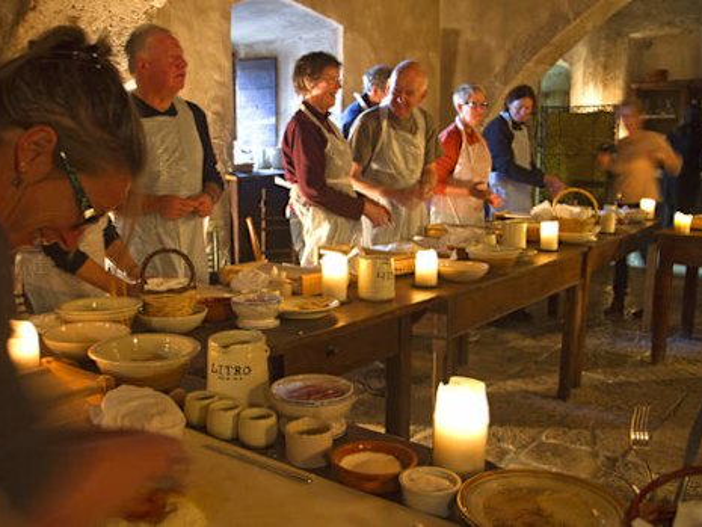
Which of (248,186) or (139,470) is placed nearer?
(139,470)

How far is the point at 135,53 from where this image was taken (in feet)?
10.2

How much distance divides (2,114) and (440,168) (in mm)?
4397

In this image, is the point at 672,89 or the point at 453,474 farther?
the point at 672,89

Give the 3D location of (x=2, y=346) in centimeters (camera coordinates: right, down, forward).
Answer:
(-38, 9, 79)

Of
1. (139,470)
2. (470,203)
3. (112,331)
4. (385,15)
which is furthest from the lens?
(385,15)

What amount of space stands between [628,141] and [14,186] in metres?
6.22

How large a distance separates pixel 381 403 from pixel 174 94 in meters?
1.92

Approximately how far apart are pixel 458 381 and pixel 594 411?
9.02 ft

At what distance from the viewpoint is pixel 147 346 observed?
74.6 inches

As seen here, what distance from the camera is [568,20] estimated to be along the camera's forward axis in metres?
7.57

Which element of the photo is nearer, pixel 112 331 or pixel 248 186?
pixel 112 331

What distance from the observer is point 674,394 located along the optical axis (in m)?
4.27

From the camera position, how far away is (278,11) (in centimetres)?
653

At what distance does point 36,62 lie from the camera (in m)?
1.08

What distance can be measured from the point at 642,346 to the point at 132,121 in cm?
474

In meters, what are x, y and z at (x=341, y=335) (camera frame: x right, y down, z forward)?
(-0.03, 0.24, 2.48)

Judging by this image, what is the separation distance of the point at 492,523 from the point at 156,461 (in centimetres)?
53

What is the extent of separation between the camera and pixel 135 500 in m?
1.15

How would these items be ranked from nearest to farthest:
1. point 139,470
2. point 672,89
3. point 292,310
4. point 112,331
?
point 139,470 < point 112,331 < point 292,310 < point 672,89

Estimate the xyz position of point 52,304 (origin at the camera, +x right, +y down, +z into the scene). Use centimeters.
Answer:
(-107, 15, 264)

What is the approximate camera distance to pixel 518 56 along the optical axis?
7.87 metres

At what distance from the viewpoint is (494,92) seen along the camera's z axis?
26.1ft
